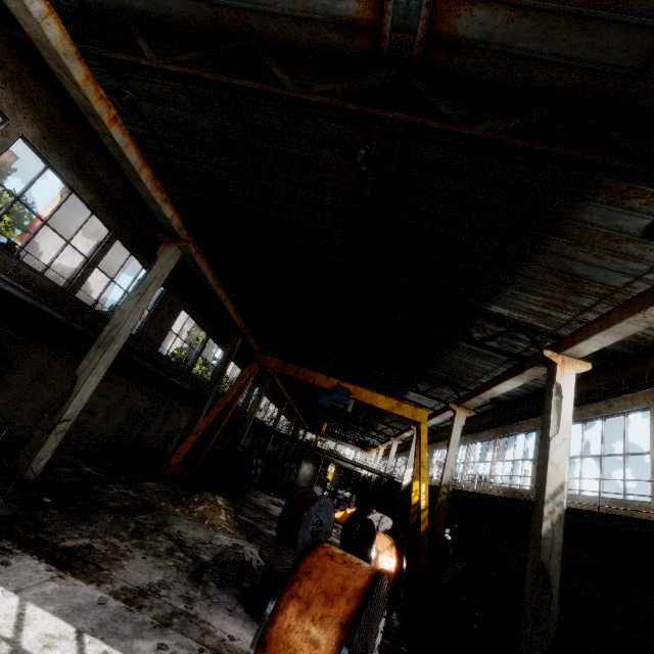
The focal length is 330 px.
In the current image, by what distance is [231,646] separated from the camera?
201 inches

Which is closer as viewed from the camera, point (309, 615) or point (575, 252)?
point (309, 615)

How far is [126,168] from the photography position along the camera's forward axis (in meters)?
8.42

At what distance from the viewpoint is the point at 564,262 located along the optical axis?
8.43 meters

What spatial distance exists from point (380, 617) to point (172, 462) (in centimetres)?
1257

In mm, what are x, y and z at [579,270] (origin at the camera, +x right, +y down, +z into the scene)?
(6550, -1469, 8469)

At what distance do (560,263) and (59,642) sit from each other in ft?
38.4

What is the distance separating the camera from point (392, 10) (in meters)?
5.32

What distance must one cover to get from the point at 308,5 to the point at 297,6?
0.20m

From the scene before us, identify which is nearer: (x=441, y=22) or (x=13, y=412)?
(x=441, y=22)

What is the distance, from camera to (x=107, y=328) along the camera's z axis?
378 inches

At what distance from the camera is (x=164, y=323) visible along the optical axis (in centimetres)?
1619

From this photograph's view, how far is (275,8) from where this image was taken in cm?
582

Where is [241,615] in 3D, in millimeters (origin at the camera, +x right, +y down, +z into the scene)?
(-1587, 5369, 6082)

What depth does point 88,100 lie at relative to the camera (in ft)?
22.3

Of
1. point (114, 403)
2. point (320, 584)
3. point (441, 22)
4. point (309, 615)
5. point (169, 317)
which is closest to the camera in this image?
point (309, 615)

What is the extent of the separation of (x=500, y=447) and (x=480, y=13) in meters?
18.5

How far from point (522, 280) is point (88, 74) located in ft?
38.0

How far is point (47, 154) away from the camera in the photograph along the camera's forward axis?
905 centimetres

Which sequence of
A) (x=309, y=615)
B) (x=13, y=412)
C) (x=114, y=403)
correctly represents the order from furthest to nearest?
(x=114, y=403), (x=13, y=412), (x=309, y=615)

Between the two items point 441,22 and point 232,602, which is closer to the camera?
point 441,22

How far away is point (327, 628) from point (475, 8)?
27.1 ft

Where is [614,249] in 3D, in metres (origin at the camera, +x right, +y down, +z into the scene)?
(6.68, -1.79, 7.59)
